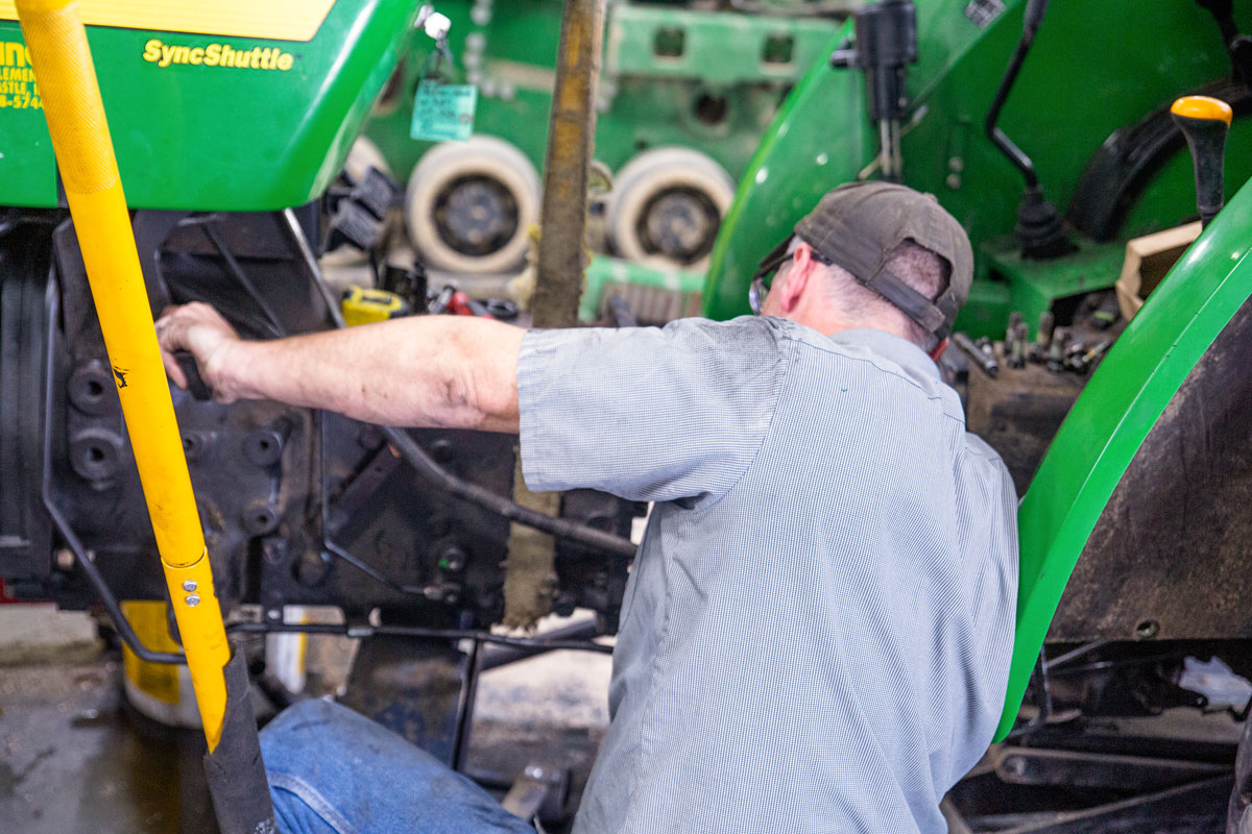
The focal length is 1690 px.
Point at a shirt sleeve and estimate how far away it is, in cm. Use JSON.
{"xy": [647, 407], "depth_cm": 186.4}
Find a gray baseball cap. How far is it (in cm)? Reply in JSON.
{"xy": [877, 234], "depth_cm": 209.8}
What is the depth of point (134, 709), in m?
2.887
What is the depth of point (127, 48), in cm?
211.5
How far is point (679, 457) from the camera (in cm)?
185.7
